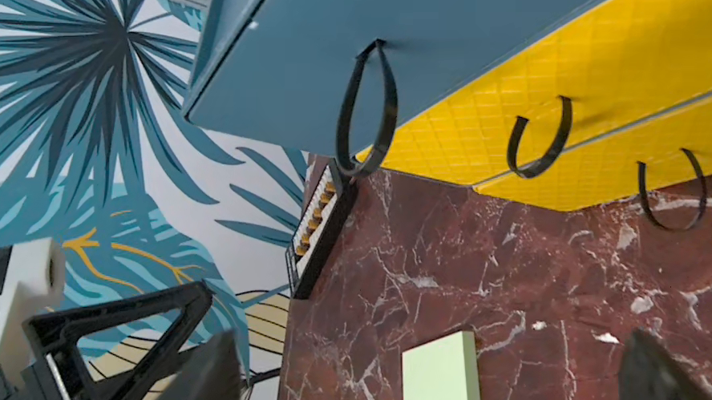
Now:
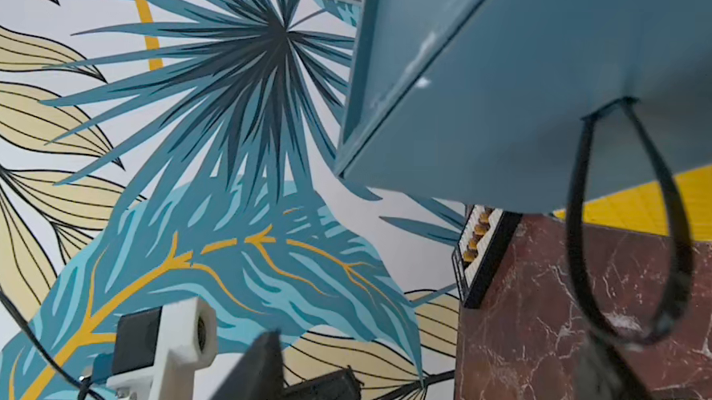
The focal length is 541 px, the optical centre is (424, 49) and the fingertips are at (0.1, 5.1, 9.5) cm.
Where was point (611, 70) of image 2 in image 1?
[371, 24]
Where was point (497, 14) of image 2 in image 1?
out of view
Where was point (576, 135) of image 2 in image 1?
[352, 66]
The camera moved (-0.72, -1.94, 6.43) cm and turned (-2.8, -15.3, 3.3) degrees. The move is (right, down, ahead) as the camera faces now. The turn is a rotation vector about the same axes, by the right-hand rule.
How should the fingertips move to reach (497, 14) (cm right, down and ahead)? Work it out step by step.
In image 1: out of view, so can't triangulate
Depth ≈ 7.6 cm
Right of the camera = (x - centre x) · depth / focal length = (497 - 424) · 7.6 / 541 = 1.0 cm
Down from the camera = (y - centre y) · depth / focal length = (14 - 49) · 7.6 / 541 = -0.5 cm
From the fingertips = (right, down, depth) - fingertips = (1.0, -0.5, 7.6) - (0.1, 5.1, 9.5) = (0.9, -5.6, -1.9) cm
Would closing now pinch that exact spot? no
